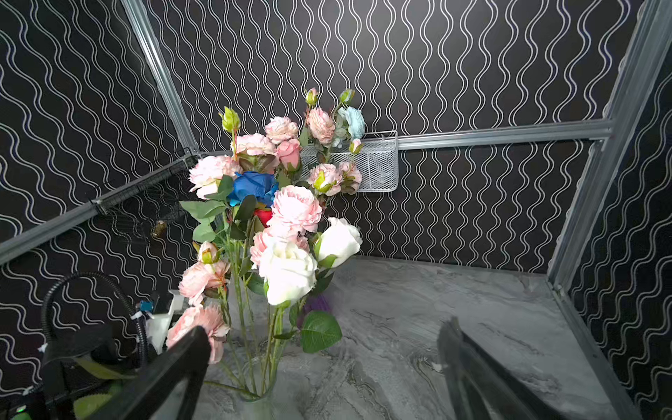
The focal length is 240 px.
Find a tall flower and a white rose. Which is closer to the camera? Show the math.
Tall flower: at (320, 123), depth ≈ 50.4 cm
White rose: at (341, 238), depth ≈ 26.2 cm
Compare the depths: 26.2 < 50.4
Closer to the camera: white rose
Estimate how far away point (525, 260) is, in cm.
69.9
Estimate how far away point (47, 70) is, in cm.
55.1
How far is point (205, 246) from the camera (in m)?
0.323
